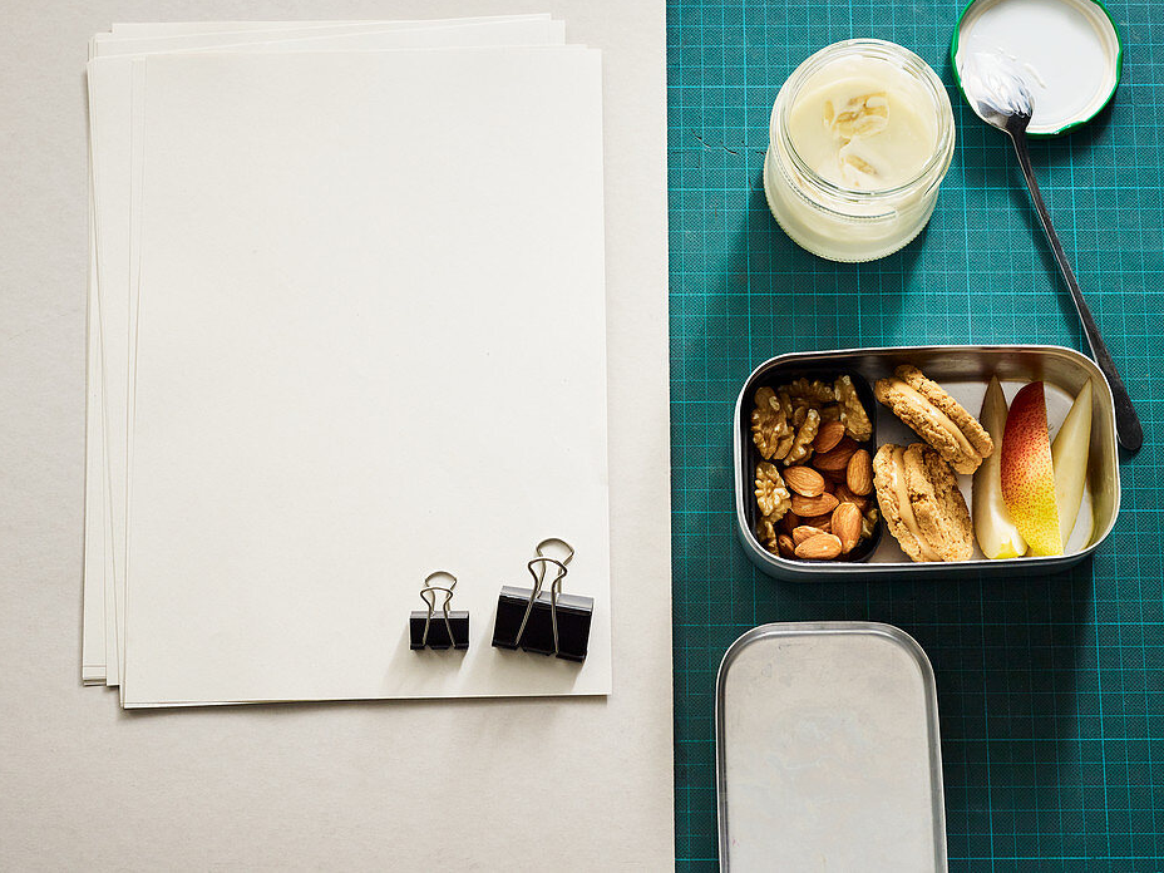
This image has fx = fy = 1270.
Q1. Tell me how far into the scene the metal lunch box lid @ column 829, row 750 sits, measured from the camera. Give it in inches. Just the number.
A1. 21.2

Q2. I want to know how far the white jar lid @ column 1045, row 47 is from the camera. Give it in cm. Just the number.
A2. 58.7

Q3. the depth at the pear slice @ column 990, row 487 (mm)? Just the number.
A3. 536

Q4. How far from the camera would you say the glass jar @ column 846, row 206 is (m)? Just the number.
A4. 0.522

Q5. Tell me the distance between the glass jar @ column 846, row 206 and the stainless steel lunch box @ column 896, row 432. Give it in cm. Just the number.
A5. 10.3

